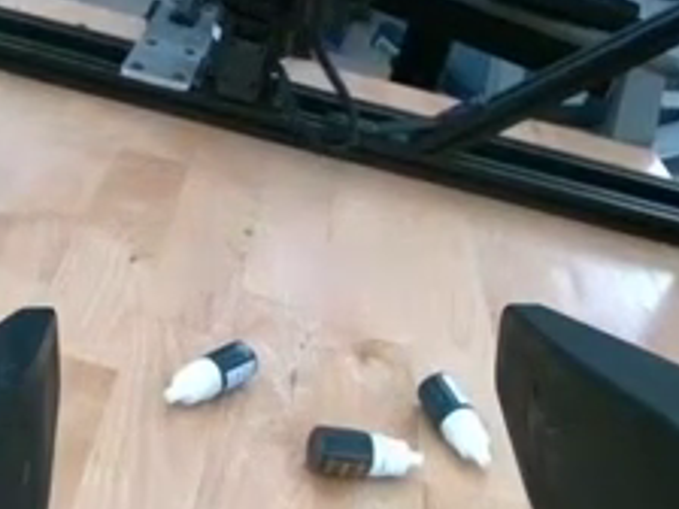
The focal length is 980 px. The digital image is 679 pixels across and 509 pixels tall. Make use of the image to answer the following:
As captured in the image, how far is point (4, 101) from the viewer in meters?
0.63

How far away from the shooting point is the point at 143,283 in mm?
506

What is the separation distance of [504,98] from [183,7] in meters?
0.28

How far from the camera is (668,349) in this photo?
60.2cm

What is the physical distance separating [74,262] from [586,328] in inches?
17.02

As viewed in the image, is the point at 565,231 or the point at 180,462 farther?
the point at 565,231

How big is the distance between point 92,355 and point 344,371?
125mm

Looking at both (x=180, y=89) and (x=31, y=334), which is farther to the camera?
(x=180, y=89)

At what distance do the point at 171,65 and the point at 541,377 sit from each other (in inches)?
24.88

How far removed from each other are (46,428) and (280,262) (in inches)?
18.28

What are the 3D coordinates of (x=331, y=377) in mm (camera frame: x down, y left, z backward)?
(59, 6, -488)

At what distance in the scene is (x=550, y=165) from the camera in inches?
29.49

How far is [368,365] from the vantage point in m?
0.50

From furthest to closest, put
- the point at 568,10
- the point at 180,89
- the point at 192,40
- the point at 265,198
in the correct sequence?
1. the point at 568,10
2. the point at 192,40
3. the point at 180,89
4. the point at 265,198

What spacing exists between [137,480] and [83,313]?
0.11 m

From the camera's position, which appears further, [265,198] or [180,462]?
[265,198]

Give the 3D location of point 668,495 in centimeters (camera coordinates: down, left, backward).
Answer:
(1.8, -2.5, -8.2)

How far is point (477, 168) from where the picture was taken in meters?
0.71

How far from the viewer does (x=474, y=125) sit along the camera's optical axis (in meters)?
0.69

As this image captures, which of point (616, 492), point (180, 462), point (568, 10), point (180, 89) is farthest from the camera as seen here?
point (568, 10)

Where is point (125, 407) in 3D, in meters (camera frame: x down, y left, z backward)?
(0.066, 0.094, -0.425)

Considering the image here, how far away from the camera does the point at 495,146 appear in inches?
29.28

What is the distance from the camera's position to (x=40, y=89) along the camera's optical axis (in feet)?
2.16
